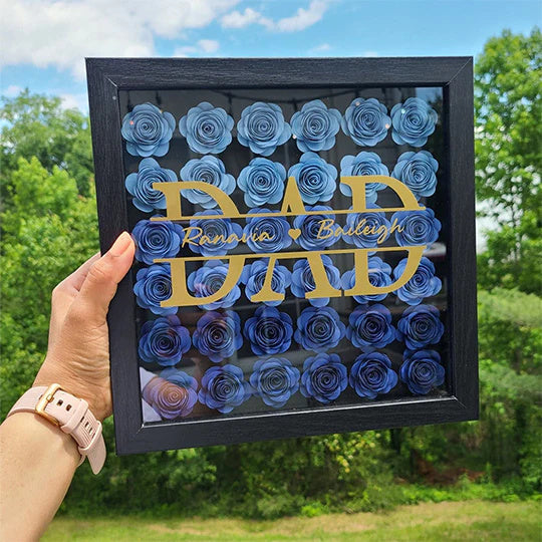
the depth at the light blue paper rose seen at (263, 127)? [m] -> 0.596 m
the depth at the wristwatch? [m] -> 0.571 m
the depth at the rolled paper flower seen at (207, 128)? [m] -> 0.591 m
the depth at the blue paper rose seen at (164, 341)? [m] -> 0.594 m
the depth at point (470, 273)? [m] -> 0.614 m
